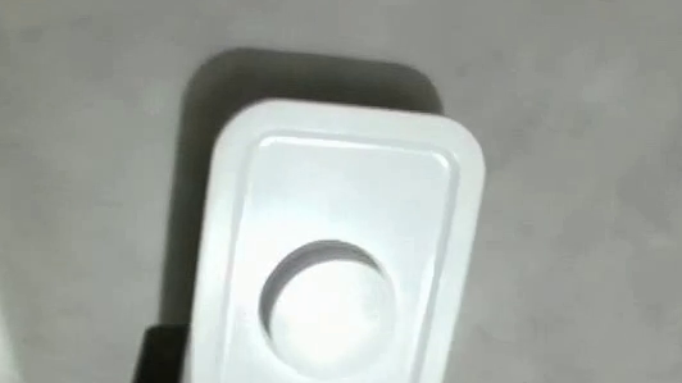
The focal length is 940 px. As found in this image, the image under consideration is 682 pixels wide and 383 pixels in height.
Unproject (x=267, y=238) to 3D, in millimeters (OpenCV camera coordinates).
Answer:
(-28, 18, 349)

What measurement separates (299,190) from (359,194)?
0.91 inches

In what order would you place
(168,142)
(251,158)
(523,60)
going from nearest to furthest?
(251,158) → (168,142) → (523,60)

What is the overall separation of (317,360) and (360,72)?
4.44 inches

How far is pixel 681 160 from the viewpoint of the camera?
41.7cm

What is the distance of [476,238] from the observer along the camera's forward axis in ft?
1.327

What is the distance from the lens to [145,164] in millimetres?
359

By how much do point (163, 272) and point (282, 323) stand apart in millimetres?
58

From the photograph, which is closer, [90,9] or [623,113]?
[90,9]

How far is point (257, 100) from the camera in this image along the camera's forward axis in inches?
14.31

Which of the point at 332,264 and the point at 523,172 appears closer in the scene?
the point at 332,264

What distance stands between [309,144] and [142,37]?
0.073 m

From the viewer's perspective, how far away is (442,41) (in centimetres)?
37.4

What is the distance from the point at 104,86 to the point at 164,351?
22.6 centimetres

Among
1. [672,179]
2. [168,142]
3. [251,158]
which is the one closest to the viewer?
[251,158]

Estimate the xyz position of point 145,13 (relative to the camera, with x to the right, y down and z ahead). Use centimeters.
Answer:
(-7.1, -6.5, 34.3)

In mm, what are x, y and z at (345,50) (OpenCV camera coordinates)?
(1, -54, 366)

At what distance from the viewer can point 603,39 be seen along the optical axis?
1.282 feet

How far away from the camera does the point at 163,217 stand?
1.206 ft

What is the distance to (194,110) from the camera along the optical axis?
35.8 centimetres

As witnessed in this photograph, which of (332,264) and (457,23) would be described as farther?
(457,23)

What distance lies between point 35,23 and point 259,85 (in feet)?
0.278

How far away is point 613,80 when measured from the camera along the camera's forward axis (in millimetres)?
398
